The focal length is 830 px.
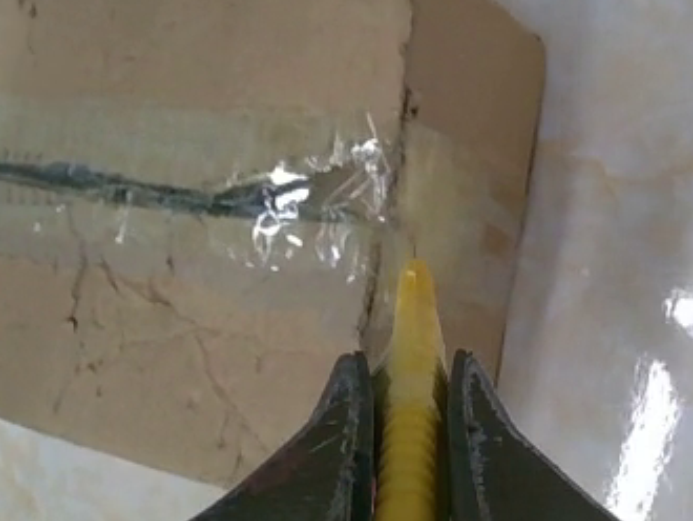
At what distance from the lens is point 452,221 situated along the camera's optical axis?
0.828 feet

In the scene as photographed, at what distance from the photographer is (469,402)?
0.117 meters

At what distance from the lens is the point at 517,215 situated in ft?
0.981

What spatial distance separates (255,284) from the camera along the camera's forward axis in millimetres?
244

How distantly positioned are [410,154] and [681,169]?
0.113 metres

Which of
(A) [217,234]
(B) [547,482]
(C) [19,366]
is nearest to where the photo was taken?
(B) [547,482]

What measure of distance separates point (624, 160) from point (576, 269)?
4.3 cm

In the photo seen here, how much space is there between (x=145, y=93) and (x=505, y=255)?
0.133 metres

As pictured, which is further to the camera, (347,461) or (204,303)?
(204,303)

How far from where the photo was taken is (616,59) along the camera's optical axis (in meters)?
0.293

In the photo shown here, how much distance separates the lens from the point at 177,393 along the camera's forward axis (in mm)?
255

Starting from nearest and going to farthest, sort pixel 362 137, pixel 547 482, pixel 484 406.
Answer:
pixel 547 482 < pixel 484 406 < pixel 362 137

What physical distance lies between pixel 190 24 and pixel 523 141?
0.400 ft

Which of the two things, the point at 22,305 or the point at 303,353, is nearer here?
the point at 303,353

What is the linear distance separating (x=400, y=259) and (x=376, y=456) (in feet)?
0.383

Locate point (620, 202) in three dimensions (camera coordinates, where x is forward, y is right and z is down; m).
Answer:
(0.288, 0.099, -0.021)

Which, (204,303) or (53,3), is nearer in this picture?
(204,303)

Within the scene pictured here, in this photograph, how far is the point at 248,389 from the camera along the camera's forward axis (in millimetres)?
241

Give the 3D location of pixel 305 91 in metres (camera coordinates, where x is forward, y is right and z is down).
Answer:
(0.237, -0.011, -0.048)

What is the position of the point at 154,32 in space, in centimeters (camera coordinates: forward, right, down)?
(27.0, -6.0, -7.2)

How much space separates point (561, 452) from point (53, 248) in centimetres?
19.0

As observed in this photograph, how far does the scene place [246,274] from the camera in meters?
0.245

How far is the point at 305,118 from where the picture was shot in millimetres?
237
